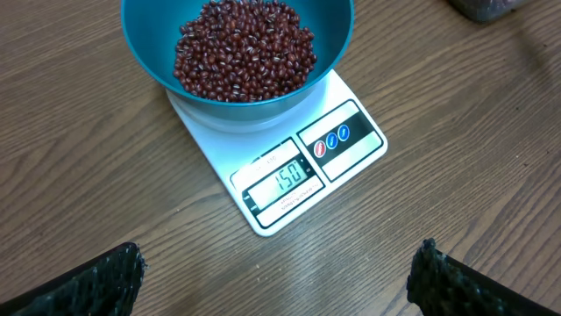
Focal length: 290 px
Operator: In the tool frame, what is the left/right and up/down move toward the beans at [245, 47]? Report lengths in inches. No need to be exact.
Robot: 1 to the left, then 2 up
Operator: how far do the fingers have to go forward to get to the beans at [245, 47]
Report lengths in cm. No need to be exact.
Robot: 18
